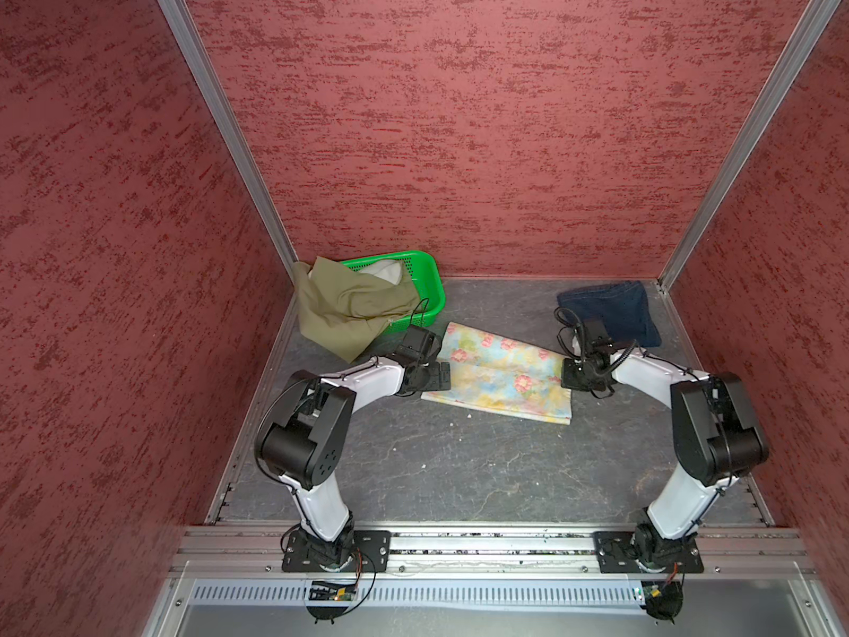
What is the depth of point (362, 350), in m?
0.975
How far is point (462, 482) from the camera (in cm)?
84.2
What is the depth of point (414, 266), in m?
1.197
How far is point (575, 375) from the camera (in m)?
0.882
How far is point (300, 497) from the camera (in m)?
0.545
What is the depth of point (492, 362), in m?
1.034
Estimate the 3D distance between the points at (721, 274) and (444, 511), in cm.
91.9
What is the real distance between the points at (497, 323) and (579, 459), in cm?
43.7
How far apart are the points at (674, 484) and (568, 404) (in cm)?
36.5
